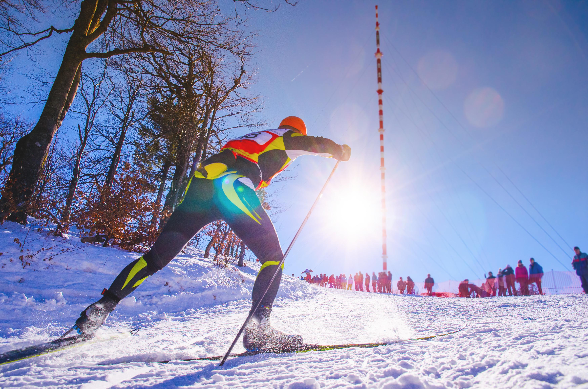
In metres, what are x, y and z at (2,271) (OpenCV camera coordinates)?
(-3.58, 0.95, 3.19)

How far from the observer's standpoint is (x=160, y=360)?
134 centimetres

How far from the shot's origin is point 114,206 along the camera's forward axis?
6355mm

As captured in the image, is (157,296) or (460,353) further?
(157,296)

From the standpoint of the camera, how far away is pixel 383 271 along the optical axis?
16.2 m

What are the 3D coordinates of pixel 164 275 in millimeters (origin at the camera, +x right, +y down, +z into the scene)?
(-2392, 1488, 4781)

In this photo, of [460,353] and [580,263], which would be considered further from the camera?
[580,263]

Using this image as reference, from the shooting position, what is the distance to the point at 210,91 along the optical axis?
10086 mm

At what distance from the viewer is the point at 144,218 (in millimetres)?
7117

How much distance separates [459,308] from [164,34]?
29.7ft

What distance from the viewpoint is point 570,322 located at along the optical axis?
1.84 meters

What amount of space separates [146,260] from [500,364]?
6.58ft

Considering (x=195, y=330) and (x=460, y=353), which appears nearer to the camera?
(x=460, y=353)

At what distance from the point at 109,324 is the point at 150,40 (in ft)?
25.1

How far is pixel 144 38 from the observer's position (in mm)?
7047

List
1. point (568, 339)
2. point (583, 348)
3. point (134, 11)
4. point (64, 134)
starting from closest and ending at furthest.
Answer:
point (583, 348) < point (568, 339) < point (134, 11) < point (64, 134)

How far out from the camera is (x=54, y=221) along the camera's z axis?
483cm

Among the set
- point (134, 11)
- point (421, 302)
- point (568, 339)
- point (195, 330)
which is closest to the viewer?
point (568, 339)

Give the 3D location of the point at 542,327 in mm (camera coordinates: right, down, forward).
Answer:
(1597, 857, 1667)

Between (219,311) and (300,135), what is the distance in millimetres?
3133

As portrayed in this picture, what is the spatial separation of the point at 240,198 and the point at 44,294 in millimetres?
3112

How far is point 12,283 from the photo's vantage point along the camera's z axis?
2.99m

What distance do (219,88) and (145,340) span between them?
10041mm
